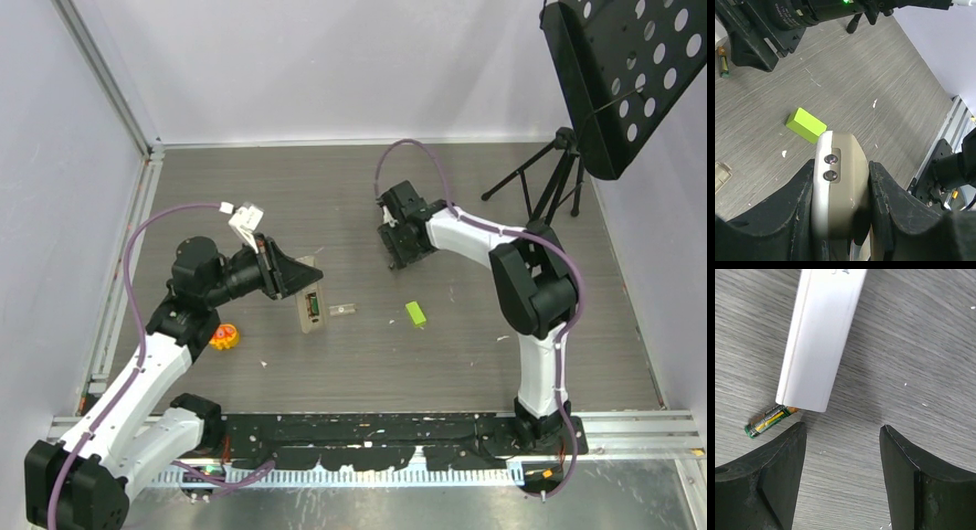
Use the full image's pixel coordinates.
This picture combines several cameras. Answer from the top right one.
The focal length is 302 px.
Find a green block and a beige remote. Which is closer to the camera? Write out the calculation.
Green block: pixel (806, 123), depth: about 41.4 cm
Beige remote: pixel (845, 145), depth: about 11.7 cm
Compare the depths: 11.7 < 41.4
Answer: beige remote
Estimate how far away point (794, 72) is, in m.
0.469
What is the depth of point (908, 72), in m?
0.705
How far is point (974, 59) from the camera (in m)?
0.755
